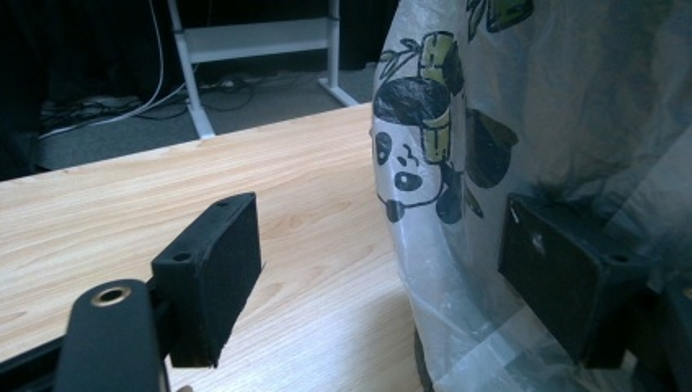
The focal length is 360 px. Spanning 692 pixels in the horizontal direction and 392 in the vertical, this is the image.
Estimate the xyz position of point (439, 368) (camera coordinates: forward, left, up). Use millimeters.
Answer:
(101, -27, -49)

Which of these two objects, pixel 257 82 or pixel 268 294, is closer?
pixel 268 294

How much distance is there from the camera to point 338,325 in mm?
251

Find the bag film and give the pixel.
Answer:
(524, 98)

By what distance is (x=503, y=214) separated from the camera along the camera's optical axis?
0.092 meters

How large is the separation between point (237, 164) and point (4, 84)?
137.4 centimetres

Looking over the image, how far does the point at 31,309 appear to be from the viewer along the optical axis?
24.8 cm

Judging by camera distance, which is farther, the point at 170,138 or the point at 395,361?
the point at 170,138

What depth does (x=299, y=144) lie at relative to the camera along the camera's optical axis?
1.395ft

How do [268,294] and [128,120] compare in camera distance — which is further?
[128,120]

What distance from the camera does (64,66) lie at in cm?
160.0

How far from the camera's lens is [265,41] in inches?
66.03

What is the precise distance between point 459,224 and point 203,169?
331 mm

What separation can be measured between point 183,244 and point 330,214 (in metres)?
0.265

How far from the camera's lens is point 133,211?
327 mm

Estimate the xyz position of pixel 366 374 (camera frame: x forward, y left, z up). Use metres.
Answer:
(0.226, -0.013, -0.114)

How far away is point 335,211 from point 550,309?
10.56 inches

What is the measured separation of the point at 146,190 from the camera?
35.0 centimetres
